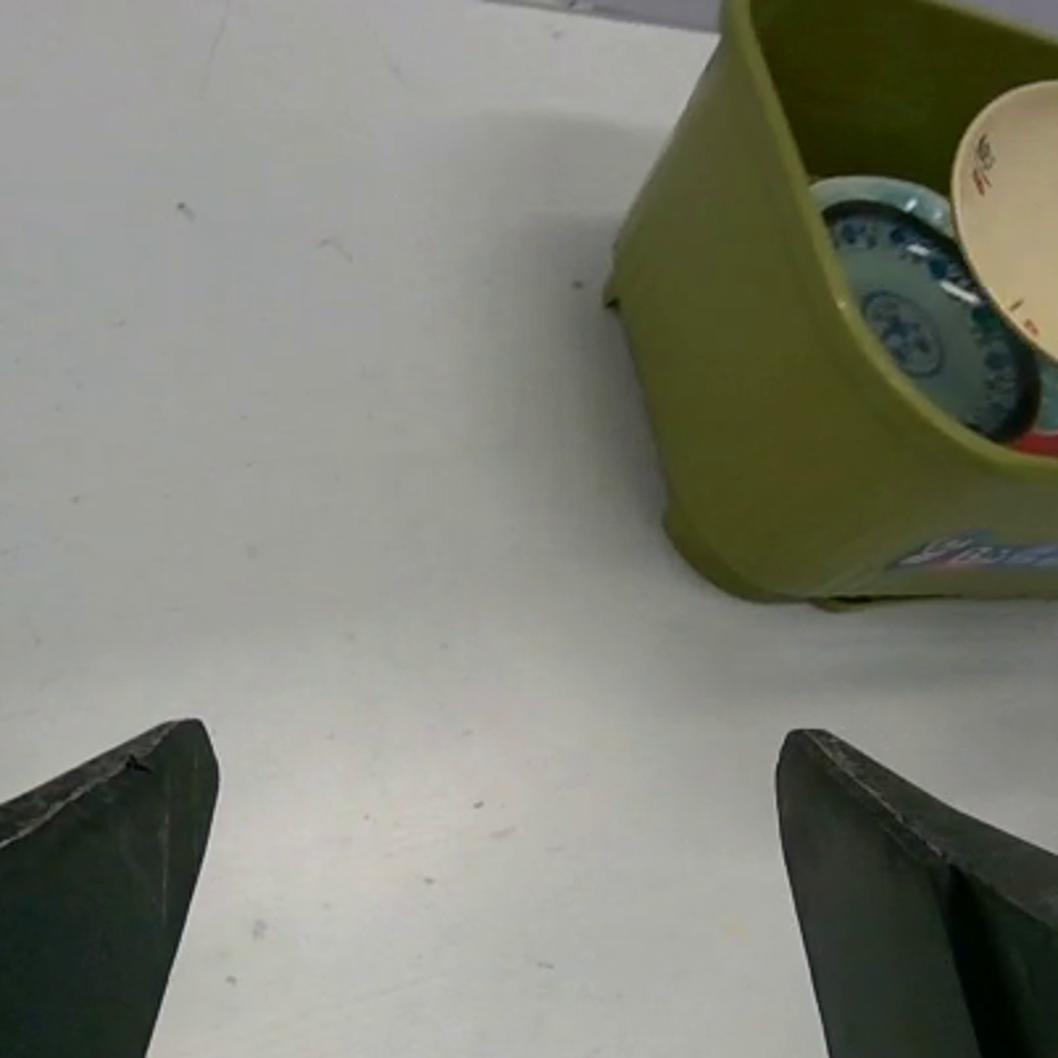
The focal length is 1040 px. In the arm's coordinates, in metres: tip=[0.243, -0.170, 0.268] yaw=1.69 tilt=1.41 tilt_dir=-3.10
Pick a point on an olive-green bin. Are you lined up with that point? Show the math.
Olive-green bin: at (825, 485)
Going straight down, the gripper lands at: (202, 1007)
Error right in the image ≈ 0.201 m
Error up in the image ≈ 0.201 m
Image right, in the arm's axes = (cos(yaw), sin(yaw)) = (cos(1.69), sin(1.69)) = (-0.119, 0.993)
Image up, in the arm's axes = (-sin(yaw), cos(yaw)) = (-0.993, -0.119)
Move = error right × image right + error up × image up = 0.201 × (-0.119, 0.993) + 0.201 × (-0.993, -0.119) = (-0.224, 0.176) m
Target = tip + move = (0.243, -0.170) + (-0.224, 0.176) = (0.019, 0.006) m
Distance to move = √((-0.224)² + 0.176²) = 0.285 m
Lined up (within 0.02 m)? 0.285 ≥ 0.02, so no
